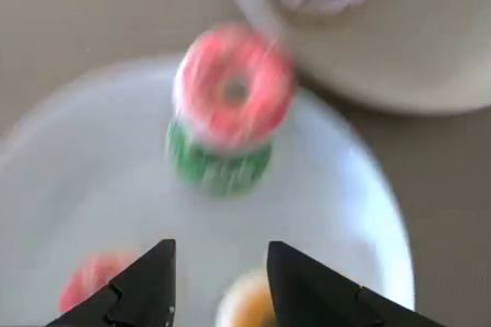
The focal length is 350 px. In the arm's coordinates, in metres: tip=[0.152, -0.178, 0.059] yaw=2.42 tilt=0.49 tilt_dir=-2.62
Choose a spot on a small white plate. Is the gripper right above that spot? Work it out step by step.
Small white plate: pixel (9, 205)
Going straight down, the gripper lands at: (197, 251)
Gap right in the image ≈ -0.082 m
Gap up in the image ≈ 0.020 m
Image right, in the arm's axes = (cos(yaw), sin(yaw)) = (cos(2.42), sin(2.42)) = (-0.751, 0.661)
Image up, in the arm's axes = (-sin(yaw), cos(yaw)) = (-0.661, -0.751)
Move = gap right × image right + gap up × image up = -0.082 × (-0.751, 0.661) + 0.020 × (-0.661, -0.751) = (0.048, -0.069) m
Goal = tip + move = (0.152, -0.178) + (0.048, -0.069) = (0.200, -0.247) m
Distance to move = √(0.048² + (-0.069)²) = 0.084 m
Lined up (within 0.02 m)? 0.084 ≥ 0.02, so no
